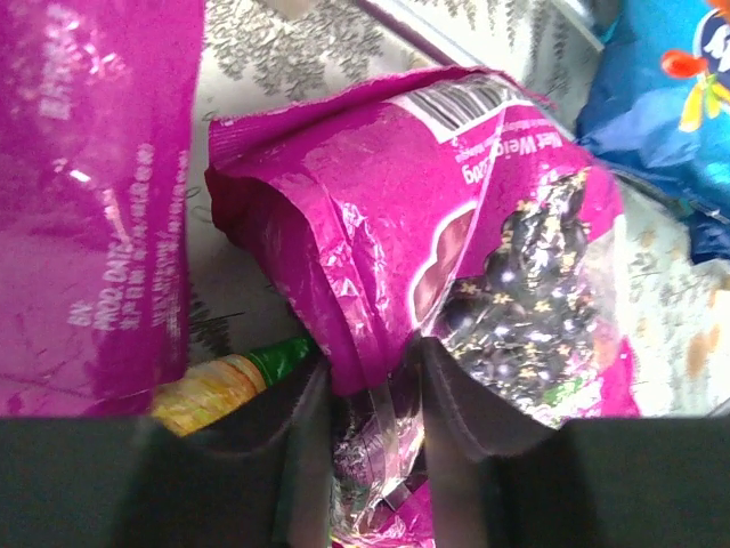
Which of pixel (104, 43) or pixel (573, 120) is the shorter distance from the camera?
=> Pixel (104, 43)
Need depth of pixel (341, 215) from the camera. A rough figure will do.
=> 11 cm
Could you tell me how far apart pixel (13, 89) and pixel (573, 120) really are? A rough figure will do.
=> 26 cm
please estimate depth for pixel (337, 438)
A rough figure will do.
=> 12 cm
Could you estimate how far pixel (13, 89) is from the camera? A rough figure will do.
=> 7 cm
